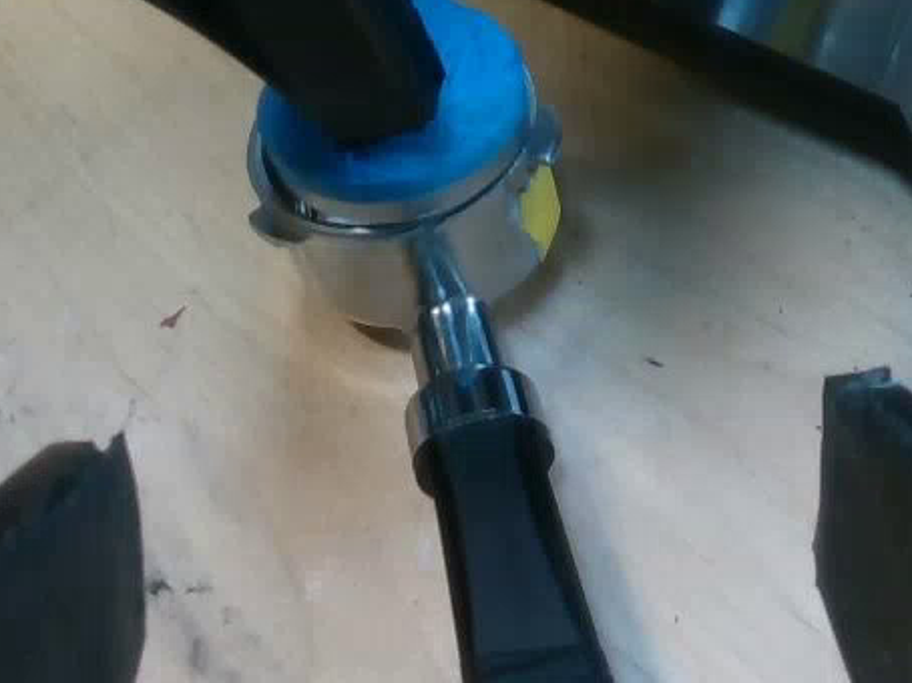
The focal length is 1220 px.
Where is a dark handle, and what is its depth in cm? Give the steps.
Position in the image: (525, 627)
Opposite edges: (448, 575), (567, 546)
Apparent size = √((567 − 448)² + (575 − 546)²) = 122 px
Physical size ≈ 2.0 cm
Depth = focal length × physical size ÷ apparent size = 1220 × 2.0 ÷ 122 = 20.0 cm
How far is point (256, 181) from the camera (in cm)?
23.5
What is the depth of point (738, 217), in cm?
26.7
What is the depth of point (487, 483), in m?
0.21
